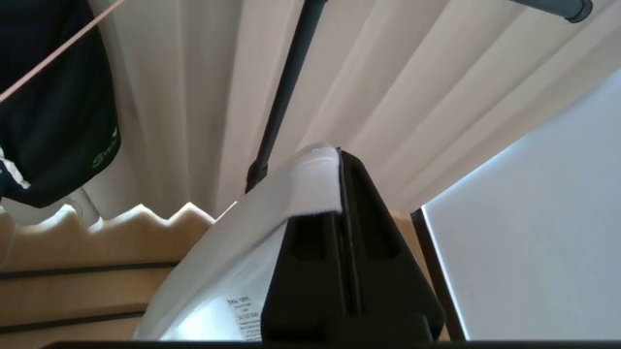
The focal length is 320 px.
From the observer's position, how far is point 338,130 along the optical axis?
963 millimetres

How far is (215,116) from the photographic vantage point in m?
0.81

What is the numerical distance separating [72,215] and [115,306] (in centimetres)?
39.5

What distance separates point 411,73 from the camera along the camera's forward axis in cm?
78.4

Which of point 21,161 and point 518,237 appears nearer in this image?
point 21,161

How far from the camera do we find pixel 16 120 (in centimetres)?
41.6

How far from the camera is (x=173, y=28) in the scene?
1.980 feet

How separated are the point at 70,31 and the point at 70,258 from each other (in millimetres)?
980

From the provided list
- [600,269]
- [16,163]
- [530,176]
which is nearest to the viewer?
[16,163]

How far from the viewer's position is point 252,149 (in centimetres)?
100.1

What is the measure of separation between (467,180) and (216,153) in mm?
1036

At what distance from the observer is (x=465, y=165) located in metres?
1.25

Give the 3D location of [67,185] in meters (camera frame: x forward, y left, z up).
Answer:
(0.583, 0.453, -0.019)

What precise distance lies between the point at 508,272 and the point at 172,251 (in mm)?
1261

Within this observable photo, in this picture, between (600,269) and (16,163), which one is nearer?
(16,163)

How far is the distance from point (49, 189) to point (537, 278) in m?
1.36

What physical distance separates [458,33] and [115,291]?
4.240 ft

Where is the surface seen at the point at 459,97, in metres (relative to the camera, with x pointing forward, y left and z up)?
(0.892, -0.429, 0.223)

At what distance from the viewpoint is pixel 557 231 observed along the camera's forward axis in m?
0.99

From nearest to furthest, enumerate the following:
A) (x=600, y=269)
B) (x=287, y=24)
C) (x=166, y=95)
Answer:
(x=287, y=24)
(x=166, y=95)
(x=600, y=269)

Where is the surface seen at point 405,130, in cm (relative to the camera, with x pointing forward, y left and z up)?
(99.9, -30.6, 14.4)

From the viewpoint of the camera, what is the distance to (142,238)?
120.1cm

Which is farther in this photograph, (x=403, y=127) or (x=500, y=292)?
(x=500, y=292)
